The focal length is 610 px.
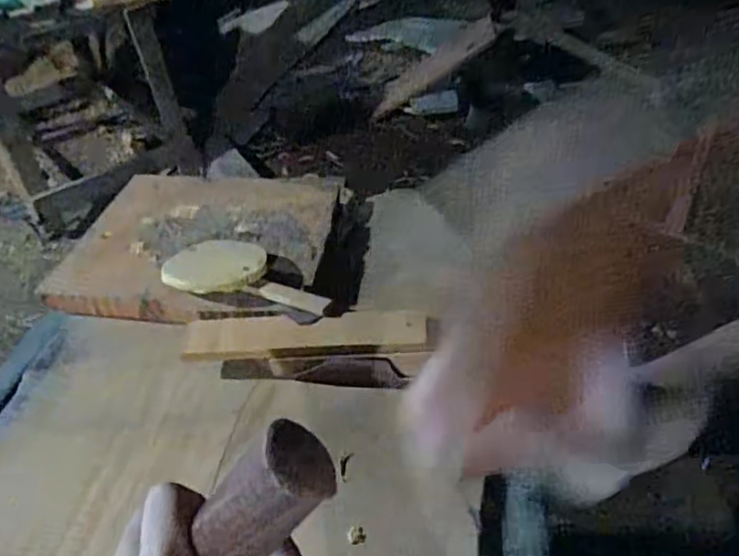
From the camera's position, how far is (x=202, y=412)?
0.509 meters

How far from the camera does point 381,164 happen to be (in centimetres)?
255.6

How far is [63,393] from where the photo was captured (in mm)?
533

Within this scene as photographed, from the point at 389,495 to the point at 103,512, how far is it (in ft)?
0.704

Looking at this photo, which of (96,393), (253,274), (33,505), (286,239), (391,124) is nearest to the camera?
(33,505)

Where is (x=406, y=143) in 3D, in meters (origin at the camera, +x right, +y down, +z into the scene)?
(0.151, -0.564, 2.608)

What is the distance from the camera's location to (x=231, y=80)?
2.560 meters

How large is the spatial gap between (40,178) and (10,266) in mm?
314

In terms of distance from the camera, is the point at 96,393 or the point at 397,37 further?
the point at 397,37

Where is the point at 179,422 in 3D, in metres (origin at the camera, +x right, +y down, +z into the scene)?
(-0.161, 0.122, 0.503)

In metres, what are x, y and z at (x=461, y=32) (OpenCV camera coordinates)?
(0.361, -0.967, 2.488)

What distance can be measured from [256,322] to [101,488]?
186 mm

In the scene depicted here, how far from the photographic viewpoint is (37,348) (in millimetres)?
587

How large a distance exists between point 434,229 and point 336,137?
1.883 meters

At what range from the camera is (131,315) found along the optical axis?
61.0 centimetres

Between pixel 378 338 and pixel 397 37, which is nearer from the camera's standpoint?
pixel 378 338

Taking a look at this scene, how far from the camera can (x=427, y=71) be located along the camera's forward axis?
8.146 ft

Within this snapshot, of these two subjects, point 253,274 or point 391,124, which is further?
point 391,124

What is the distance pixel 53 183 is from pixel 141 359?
1.782 metres

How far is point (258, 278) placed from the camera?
580mm

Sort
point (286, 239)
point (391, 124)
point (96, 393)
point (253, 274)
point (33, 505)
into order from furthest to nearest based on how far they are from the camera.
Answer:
point (391, 124) > point (286, 239) > point (253, 274) > point (96, 393) > point (33, 505)

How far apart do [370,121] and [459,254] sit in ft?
6.623

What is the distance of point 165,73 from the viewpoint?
2.308 meters
